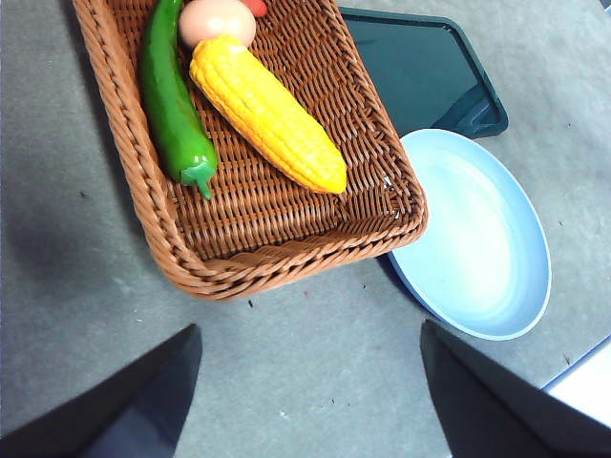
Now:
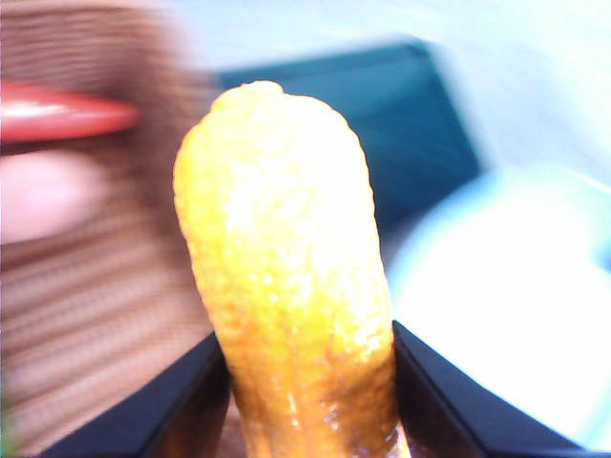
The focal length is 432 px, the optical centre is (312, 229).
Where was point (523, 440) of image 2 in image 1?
on the gripper
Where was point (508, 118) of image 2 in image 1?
[513, 90]
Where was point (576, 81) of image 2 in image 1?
[560, 79]
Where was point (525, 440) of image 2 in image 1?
on the gripper
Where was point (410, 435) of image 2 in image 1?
on the gripper
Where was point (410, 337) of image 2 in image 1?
on the gripper
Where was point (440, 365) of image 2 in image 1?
on the gripper
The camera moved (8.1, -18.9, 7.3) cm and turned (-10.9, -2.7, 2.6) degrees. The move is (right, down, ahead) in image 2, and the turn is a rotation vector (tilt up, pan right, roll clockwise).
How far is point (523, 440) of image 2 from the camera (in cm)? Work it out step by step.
Match in image 1: it moves with the camera, so can't triangulate
Depth ~ 6.8 cm
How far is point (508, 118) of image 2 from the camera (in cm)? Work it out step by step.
Match in image 1: (513, 90)
Lens distortion: small
Corrected for the turn = (513, 90) rotated by (10.9, 2.7, -2.6) degrees = (548, -24)
Shift in y = -24 - 118 = -142 px
Pixels from centre = -24 - 229 = -253 px
Depth = (focal length * move down - pixels from centre * move ahead) / shift = (432 * (-18.9) - (-253) * 7.3) / (-142) = (-8164.8 - (-1846.9)) / (-142) = -6317.9 / (-142) = 44.5 cm
